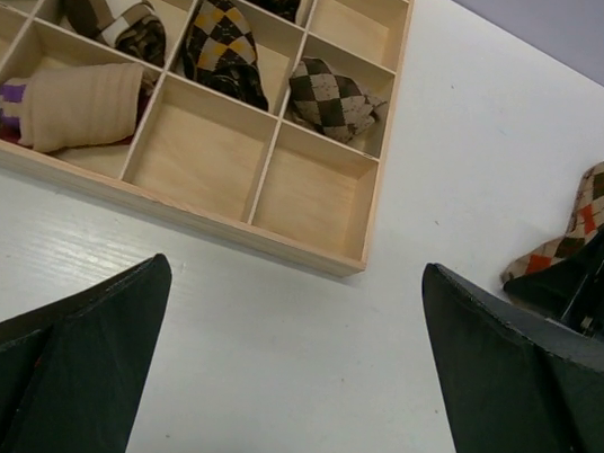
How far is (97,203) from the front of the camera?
1.263 feet

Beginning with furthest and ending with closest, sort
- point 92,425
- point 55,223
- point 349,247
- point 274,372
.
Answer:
1. point 349,247
2. point 274,372
3. point 55,223
4. point 92,425

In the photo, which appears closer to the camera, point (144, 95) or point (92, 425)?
point (92, 425)

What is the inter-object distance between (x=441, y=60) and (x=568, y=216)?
271 mm

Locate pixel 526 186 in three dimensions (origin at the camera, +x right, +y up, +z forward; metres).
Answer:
(0.295, 0.053, 0.568)

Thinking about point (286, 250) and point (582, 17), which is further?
point (582, 17)

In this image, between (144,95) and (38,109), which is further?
(144,95)

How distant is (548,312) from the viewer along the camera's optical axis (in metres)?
0.444

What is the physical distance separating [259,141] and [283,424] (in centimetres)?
26.9

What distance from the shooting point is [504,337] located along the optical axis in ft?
0.280

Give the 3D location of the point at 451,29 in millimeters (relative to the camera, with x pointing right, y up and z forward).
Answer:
(206, 271, 594)

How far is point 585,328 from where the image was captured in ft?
1.361

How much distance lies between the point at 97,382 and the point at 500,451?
8.9 cm

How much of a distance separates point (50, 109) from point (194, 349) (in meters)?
0.225

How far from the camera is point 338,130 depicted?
428 mm

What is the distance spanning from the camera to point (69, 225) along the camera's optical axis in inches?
14.70

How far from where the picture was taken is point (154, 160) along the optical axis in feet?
1.339

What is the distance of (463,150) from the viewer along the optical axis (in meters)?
0.546

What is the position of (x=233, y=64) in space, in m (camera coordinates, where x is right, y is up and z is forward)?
(-0.061, 0.145, 0.392)

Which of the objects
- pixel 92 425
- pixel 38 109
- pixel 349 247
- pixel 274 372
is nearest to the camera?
pixel 92 425

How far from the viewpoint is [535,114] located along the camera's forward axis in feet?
2.000

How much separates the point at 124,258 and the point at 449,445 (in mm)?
363

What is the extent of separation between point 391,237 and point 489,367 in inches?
15.42
